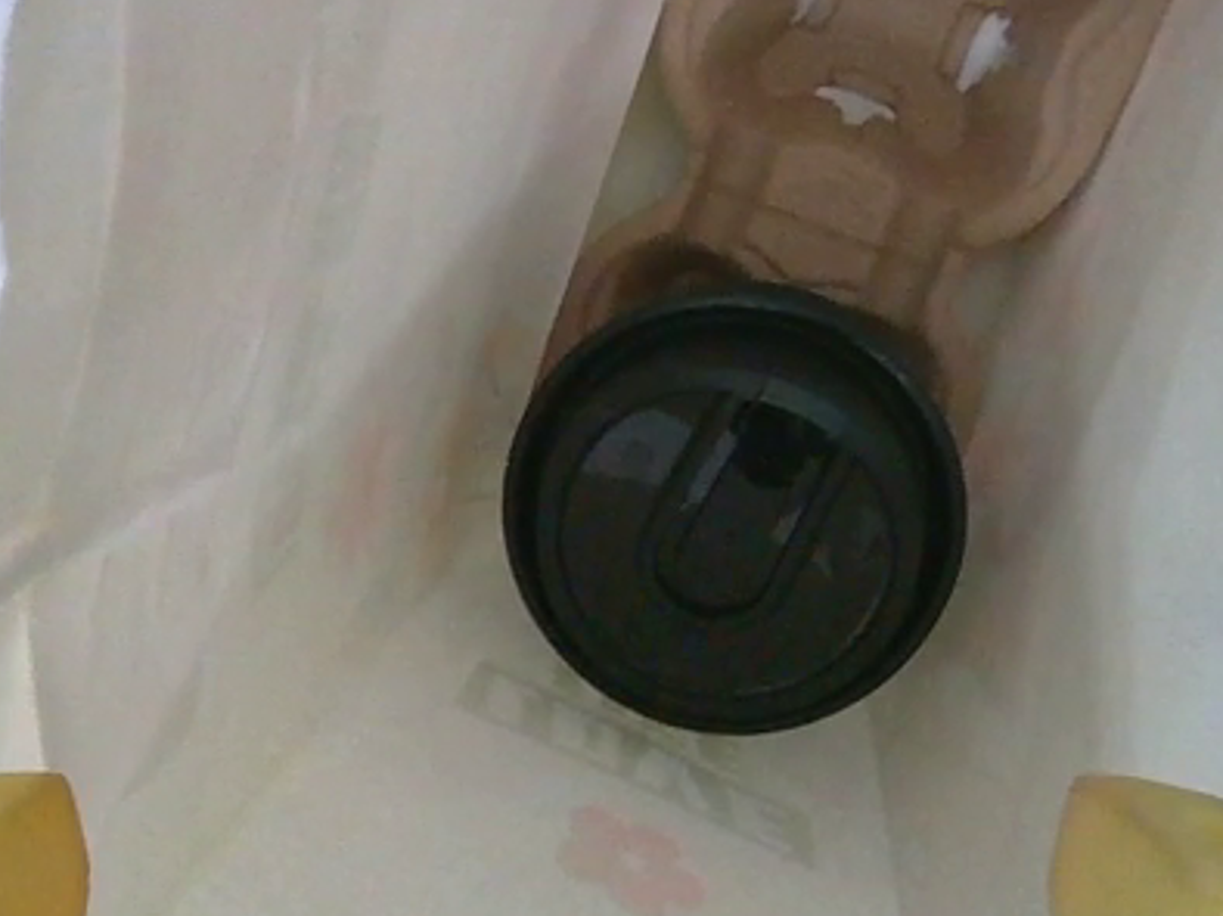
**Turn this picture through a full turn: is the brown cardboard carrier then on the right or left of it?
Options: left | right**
right

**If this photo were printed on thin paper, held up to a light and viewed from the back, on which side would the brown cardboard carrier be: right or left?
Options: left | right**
left

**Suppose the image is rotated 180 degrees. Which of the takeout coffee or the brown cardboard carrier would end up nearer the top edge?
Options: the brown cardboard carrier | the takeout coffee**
the takeout coffee

